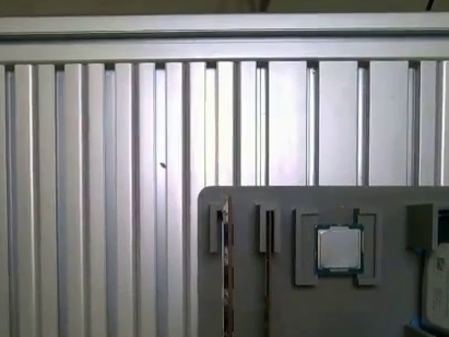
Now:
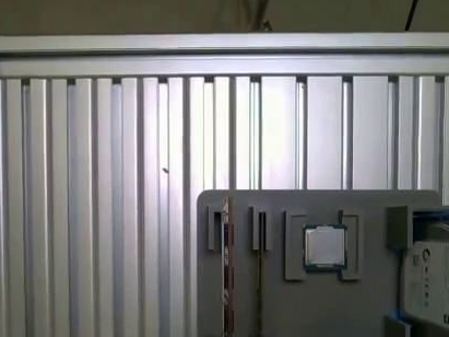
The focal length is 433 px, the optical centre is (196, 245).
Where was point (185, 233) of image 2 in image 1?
[184, 234]
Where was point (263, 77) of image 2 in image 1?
[271, 62]
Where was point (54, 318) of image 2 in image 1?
[41, 327]
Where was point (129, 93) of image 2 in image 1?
[123, 80]
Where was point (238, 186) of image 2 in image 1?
[243, 182]
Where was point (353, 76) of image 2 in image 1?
[370, 60]
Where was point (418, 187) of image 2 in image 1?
[442, 183]
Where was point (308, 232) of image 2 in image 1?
[321, 233]
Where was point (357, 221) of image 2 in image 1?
[375, 220]
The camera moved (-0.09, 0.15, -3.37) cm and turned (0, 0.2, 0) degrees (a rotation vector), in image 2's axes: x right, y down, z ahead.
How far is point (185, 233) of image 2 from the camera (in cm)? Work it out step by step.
In image 1: (184, 234)
Lens distortion: small
Without the rotation = (184, 234) rotated by (0, -0.2, 0) degrees = (182, 234)
Parallax in x = 182 - 185 = -3 px, too small to triangulate
Estimated depth ≈ 37.4 cm
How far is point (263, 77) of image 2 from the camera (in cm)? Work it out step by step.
In image 1: (271, 62)
Lens distortion: small
Without the rotation = (271, 62) rotated by (0, -0.2, 0) degrees = (269, 62)
Parallax in y = 62 - 77 = -15 px
Pixels from centre = 62 - 245 = -183 px
Depth = (focal length * move down - pixels from centre * move ahead) / parallax = (433 * 0.15 - (-183) * (-3.37)) / (-15) = (64.95 - 616.71) / (-15) = -551.76 / (-15) = 36.8 cm
